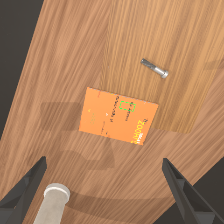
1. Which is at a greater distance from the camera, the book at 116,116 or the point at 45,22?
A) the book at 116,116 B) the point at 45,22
A
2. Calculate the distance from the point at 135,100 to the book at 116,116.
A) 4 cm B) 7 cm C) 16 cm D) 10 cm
B
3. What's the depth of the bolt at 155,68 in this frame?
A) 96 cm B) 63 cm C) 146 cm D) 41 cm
D
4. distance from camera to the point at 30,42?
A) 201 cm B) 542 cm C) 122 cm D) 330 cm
C
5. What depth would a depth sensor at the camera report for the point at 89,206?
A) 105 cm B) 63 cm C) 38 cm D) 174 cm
B
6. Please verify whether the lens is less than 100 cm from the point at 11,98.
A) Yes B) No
B
